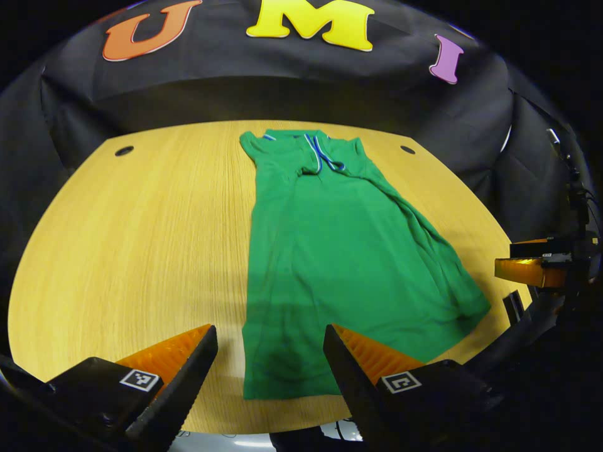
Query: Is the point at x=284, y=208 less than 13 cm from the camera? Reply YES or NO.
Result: NO
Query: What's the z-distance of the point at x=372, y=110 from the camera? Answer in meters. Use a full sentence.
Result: Relative to the camera, the point at x=372, y=110 sits at a depth of 0.544 m.
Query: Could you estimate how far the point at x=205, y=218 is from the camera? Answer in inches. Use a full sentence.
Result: The estimated depth of the point at x=205, y=218 from the camera is 8.7 in.
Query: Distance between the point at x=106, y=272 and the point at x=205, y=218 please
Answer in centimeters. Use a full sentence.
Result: The direct distance between the point at x=106, y=272 and the point at x=205, y=218 works out to 14.8 cm.
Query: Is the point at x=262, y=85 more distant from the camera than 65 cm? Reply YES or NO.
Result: NO
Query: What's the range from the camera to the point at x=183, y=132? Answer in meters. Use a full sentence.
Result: Along the camera's viewing axis, the point at x=183, y=132 is 0.383 m out.
